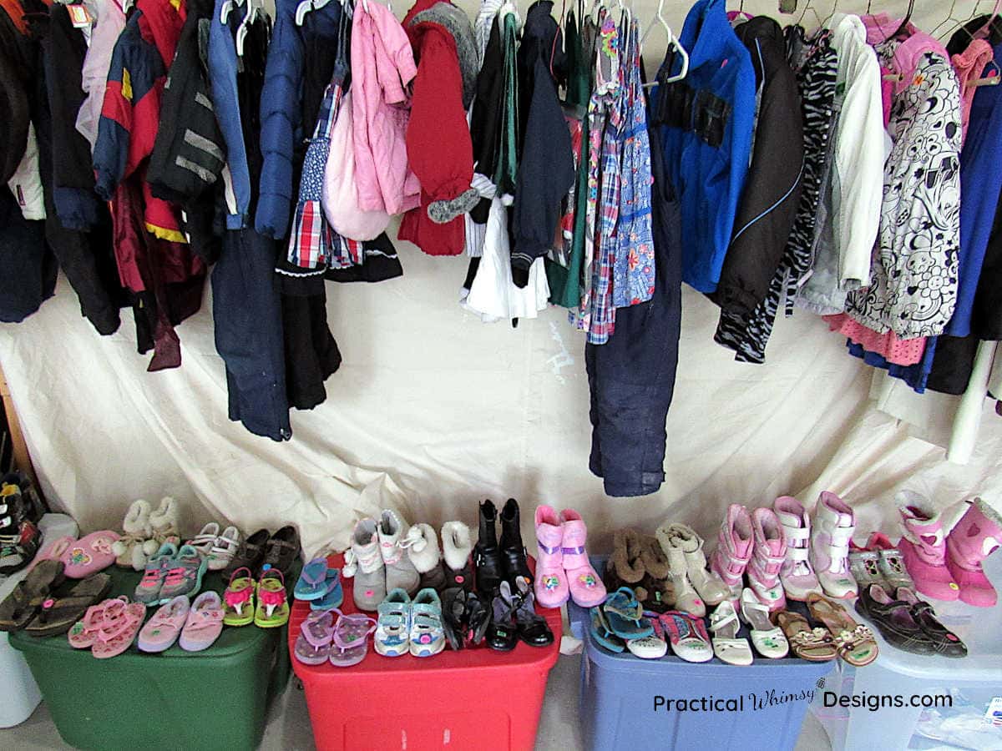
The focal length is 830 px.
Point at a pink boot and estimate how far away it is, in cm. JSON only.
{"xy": [925, 546], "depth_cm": 165.5}
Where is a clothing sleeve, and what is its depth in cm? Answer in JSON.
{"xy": [766, 197], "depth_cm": 129.3}
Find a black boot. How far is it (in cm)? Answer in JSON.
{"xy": [488, 554], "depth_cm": 164.2}
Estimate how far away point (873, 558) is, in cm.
169.8
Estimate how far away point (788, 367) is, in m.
1.77
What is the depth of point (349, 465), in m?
1.82
